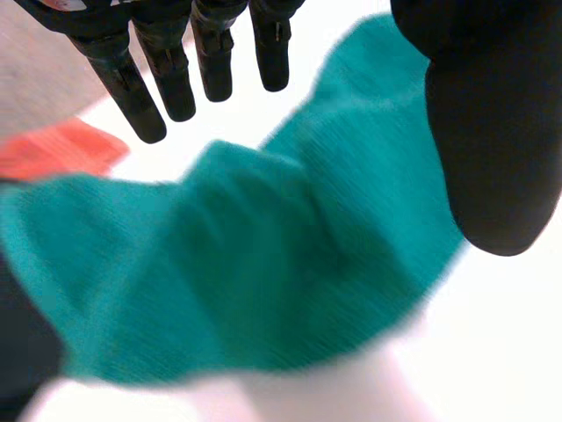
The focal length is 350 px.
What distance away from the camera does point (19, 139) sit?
44.3 cm

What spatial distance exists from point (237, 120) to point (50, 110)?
1.247 feet

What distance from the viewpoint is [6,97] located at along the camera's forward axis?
0.530 m

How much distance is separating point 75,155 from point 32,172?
0.172ft

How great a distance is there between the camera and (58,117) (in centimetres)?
58.0

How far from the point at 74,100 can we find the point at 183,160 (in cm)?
35.5

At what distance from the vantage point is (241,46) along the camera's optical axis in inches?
20.20

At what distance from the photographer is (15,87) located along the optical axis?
0.531m

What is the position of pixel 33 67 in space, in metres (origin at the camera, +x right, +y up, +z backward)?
(-0.387, 0.229, -0.533)

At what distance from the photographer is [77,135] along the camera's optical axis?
43.1 cm

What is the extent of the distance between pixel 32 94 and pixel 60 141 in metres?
0.197

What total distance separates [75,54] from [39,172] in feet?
0.883

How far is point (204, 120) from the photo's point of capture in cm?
41.0

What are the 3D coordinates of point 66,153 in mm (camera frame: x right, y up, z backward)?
(-262, 73, -415)

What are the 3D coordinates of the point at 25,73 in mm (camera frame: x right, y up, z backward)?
(-398, 218, -531)

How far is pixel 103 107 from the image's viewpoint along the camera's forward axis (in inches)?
22.72

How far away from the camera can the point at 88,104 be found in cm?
59.6

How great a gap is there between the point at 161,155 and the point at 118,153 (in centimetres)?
5.5
